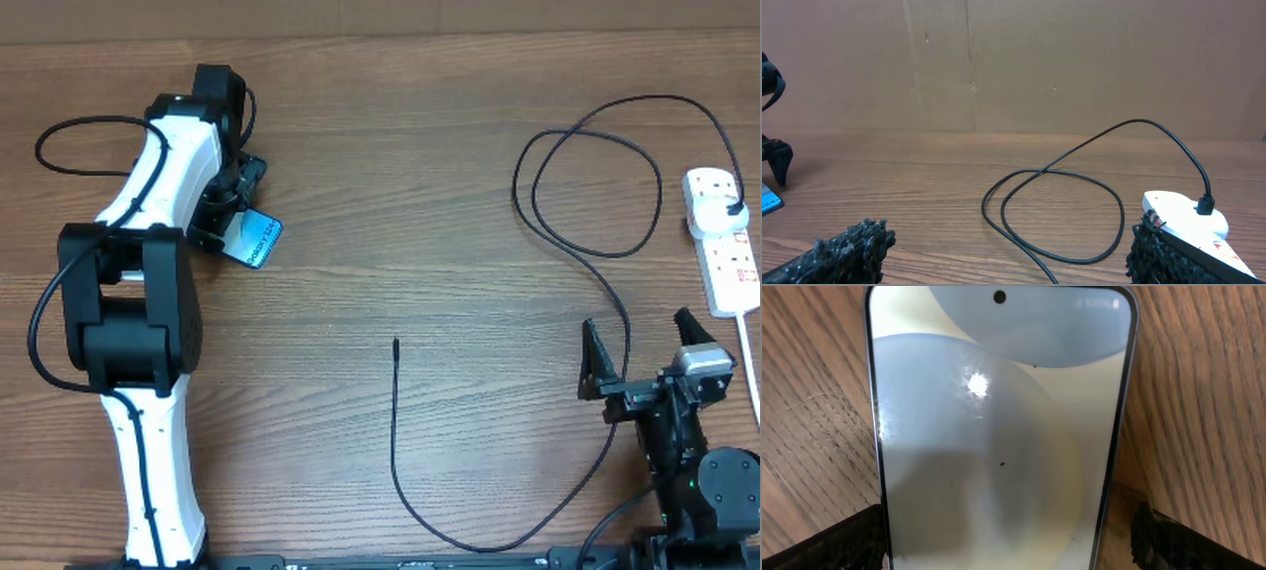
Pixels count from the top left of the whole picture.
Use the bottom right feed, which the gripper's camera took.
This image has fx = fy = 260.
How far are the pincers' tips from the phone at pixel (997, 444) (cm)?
3.0 cm
